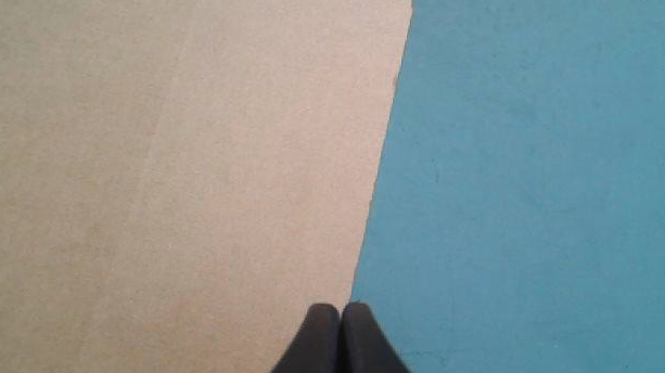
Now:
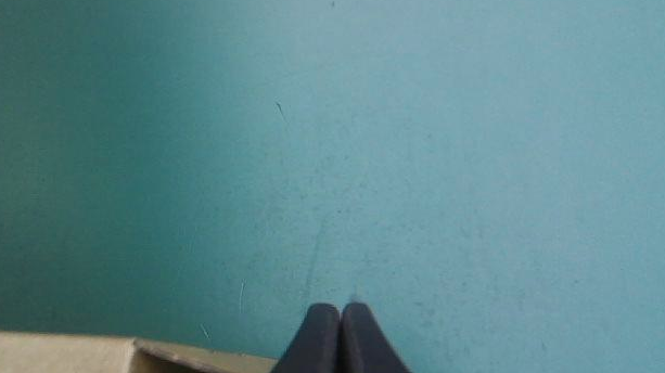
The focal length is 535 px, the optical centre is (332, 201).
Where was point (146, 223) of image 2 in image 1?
out of view
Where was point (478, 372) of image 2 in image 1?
[528, 52]
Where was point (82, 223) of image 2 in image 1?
out of view
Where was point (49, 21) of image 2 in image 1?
out of view
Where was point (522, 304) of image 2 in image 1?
[592, 1]
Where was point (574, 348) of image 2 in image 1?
[634, 58]
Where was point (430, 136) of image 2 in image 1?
out of view
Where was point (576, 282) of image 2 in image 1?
out of view
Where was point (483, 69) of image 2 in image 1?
out of view
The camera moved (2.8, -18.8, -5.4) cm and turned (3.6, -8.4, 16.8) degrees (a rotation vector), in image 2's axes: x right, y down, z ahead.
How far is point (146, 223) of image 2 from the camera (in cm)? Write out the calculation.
In image 1: out of view, so can't triangulate
Depth ≈ 35.9 cm
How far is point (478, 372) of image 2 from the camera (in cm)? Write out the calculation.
In image 1: (528, 52)
Lens distortion: small
With the camera's turn undone = (528, 52) rotated by (-3.6, 8.4, -16.8) degrees = (566, 16)
Parallax in y = 16 − 372 = -356 px
Pixels from centre = 16 − 201 = -185 px
Depth = (focal length × move down − pixels from centre × move ahead) / parallax = (535 × (-18.8) − (-185) × (-5.4)) / (-356) = (-10058 − 999) / (-356) = -11057 / (-356) = 31.1 cm
